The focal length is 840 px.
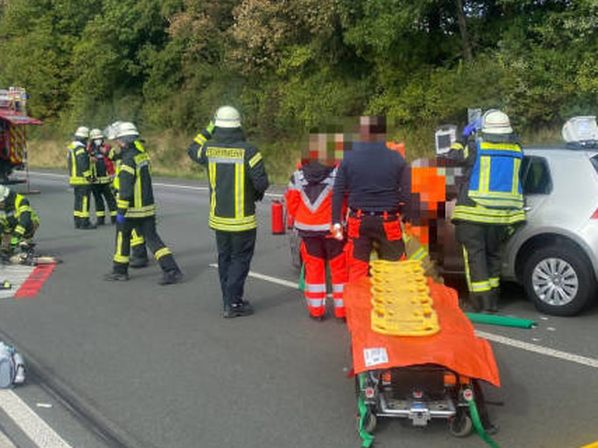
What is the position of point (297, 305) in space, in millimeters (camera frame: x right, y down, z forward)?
(-16, 853, 8749)

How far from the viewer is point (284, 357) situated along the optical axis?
684cm

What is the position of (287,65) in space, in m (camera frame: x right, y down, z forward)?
(-0.40, -5.45, 29.18)

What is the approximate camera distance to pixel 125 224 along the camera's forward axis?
10.2 m

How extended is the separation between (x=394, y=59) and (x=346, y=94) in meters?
1.99

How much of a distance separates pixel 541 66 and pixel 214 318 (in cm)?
1534

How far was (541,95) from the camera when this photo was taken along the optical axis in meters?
21.1

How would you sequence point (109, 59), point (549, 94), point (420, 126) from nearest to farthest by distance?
1. point (549, 94)
2. point (420, 126)
3. point (109, 59)

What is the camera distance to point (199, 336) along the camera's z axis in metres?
7.56

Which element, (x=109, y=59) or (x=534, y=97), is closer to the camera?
(x=534, y=97)

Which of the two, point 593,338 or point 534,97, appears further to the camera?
point 534,97

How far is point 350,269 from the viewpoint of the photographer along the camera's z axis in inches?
310

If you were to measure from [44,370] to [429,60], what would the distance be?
68.7 ft

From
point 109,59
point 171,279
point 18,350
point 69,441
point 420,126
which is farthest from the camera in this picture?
point 109,59

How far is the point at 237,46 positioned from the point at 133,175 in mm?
22932

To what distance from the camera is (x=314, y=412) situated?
554 centimetres

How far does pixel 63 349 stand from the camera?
23.3ft

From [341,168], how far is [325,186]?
21.6 inches

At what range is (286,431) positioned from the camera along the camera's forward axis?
5.19m

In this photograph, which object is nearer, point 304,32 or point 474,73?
point 474,73

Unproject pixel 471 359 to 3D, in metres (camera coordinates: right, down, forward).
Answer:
(1.01, 0.80, 5.04)

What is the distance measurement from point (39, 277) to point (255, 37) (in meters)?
19.6

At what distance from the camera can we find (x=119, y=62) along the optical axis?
141 ft
